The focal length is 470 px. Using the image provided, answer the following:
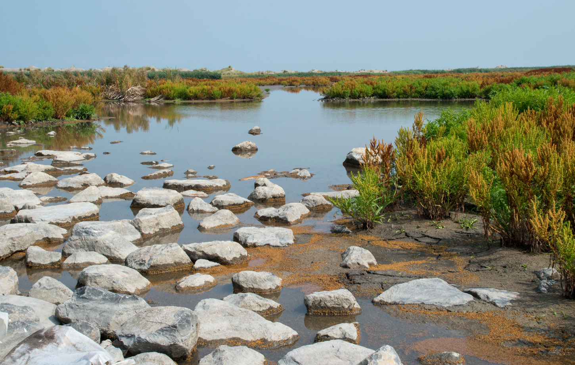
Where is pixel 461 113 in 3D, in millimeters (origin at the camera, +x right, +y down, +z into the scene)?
(4248, -1682, 11336)

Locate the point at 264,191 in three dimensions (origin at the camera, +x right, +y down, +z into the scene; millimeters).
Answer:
(-422, 159, 8469)

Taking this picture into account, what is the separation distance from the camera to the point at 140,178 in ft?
33.4

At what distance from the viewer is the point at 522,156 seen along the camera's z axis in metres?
5.16

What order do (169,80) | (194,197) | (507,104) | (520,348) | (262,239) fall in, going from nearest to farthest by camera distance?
(520,348)
(262,239)
(194,197)
(507,104)
(169,80)

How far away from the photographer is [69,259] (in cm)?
550

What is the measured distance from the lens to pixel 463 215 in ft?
21.9

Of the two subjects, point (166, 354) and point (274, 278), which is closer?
point (166, 354)

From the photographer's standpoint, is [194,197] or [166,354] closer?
[166,354]

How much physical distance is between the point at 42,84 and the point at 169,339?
31.0 meters

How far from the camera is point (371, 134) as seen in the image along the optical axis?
16.3m

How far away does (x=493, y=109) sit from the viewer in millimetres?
10641

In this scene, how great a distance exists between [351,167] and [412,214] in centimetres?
461

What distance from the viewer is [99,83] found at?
3388 centimetres

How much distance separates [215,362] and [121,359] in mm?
681

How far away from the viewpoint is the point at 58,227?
21.4 ft

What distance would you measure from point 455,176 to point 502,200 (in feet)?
3.09

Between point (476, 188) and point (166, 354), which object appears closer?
point (166, 354)

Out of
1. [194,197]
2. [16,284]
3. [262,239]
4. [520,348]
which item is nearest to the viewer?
[520,348]

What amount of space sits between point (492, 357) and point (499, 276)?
1513mm

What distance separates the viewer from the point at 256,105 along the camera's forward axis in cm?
2952

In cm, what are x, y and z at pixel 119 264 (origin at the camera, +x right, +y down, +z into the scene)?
(-187, 92, 518)

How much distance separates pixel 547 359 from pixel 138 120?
68.8 ft
